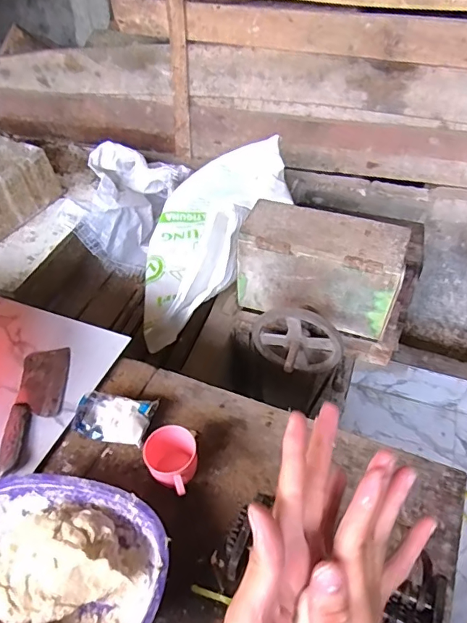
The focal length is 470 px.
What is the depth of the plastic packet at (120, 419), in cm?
77.0
